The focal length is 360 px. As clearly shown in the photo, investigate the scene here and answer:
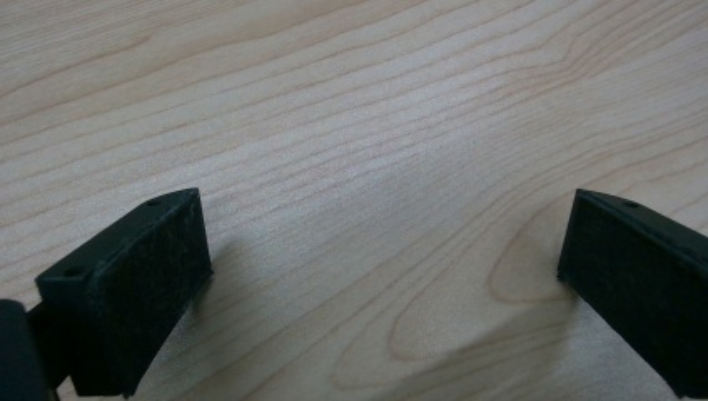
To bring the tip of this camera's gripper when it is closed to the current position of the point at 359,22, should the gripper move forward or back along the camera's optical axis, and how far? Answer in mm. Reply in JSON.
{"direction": "forward", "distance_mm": 18}

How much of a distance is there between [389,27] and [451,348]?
10.7 cm

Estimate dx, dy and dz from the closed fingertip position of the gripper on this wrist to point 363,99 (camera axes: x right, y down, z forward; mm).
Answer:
(-7, -39, 4)

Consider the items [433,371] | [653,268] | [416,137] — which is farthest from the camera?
[416,137]

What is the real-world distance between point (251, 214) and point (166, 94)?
2.09 inches

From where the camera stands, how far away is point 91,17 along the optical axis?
0.132 m

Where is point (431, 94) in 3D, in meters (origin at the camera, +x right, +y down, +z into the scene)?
(0.026, -0.034, 0.117)

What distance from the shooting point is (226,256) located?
3.75 inches

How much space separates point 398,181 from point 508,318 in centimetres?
4.6

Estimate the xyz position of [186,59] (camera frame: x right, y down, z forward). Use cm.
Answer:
(-5.7, -4.8, 12.3)

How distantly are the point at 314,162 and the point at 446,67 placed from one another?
57mm

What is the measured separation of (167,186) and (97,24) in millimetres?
77

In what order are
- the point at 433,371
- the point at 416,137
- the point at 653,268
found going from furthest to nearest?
the point at 416,137, the point at 433,371, the point at 653,268

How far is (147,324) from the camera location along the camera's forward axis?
6.3 cm

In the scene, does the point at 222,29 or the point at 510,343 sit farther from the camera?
the point at 222,29

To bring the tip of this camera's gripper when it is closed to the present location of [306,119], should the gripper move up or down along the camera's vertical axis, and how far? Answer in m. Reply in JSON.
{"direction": "up", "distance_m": 0.032}

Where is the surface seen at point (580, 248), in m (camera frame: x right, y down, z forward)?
(0.049, 0.010, 0.077)

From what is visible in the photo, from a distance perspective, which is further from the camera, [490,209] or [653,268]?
[490,209]

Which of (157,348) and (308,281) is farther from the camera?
(308,281)

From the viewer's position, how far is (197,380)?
83 mm

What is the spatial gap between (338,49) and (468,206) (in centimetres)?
7.0

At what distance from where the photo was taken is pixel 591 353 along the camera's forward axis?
0.283 feet

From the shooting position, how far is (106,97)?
11.6cm

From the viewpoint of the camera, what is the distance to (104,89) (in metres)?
0.118

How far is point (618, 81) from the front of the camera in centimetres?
12.0

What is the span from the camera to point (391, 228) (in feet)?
0.324

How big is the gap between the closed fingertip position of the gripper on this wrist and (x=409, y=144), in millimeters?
25
